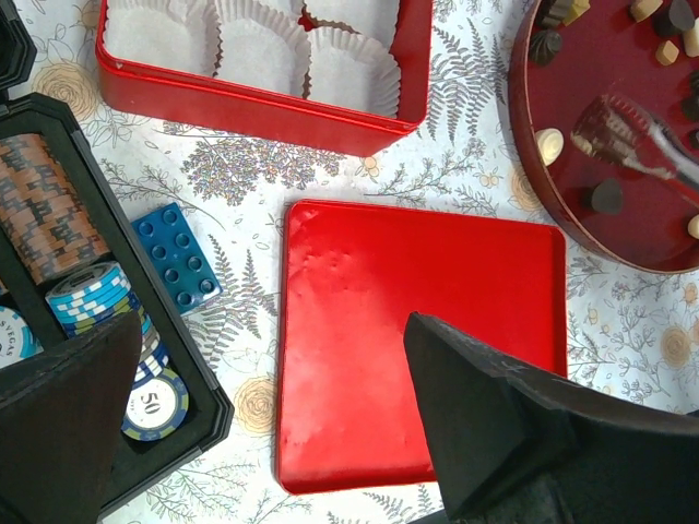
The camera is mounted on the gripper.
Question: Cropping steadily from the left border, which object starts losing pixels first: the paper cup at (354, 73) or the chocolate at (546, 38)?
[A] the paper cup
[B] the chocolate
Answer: A

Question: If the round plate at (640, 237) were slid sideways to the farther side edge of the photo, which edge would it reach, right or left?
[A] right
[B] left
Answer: B

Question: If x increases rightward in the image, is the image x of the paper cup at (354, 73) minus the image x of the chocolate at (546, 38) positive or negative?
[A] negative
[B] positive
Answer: A

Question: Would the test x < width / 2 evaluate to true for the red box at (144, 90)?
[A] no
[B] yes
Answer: B

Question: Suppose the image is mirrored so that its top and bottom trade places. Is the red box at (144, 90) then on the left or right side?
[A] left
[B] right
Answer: A

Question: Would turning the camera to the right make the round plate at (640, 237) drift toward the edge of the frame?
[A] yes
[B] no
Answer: B

